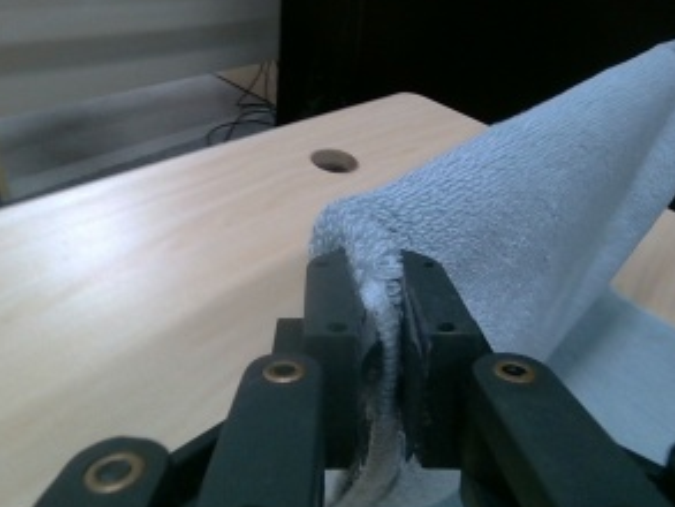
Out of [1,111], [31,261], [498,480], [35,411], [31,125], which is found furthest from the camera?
[31,125]

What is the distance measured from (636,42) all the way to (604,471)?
1273 mm

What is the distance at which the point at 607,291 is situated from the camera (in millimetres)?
403

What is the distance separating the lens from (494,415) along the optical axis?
0.06 meters

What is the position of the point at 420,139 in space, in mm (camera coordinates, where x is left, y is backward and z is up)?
(-96, -585, 132)

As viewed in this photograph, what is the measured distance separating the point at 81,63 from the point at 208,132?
1.896 feet

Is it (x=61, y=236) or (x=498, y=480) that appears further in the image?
(x=61, y=236)

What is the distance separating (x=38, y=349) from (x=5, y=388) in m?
0.03

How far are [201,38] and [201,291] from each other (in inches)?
60.49

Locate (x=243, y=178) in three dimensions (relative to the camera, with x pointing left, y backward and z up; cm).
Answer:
(8.7, -45.6, 6.8)

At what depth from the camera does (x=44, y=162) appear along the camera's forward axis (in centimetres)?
153.9

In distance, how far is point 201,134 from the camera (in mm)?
1870

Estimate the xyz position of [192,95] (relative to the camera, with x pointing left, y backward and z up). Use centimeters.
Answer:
(61.8, -211.2, 67.0)

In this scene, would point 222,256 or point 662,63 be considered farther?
point 222,256

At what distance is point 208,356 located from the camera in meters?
0.30

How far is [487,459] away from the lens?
0.216 feet

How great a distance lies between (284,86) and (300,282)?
123.9 cm

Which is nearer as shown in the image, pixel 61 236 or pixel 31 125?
pixel 61 236

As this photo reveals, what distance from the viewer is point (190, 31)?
1.59 metres

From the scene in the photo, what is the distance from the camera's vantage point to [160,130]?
183.9 cm

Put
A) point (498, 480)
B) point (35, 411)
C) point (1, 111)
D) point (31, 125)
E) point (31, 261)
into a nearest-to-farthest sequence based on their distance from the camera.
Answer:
point (498, 480) → point (35, 411) → point (31, 261) → point (1, 111) → point (31, 125)

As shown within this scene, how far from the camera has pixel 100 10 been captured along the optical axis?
52.34 inches

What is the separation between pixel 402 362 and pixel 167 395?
217 millimetres
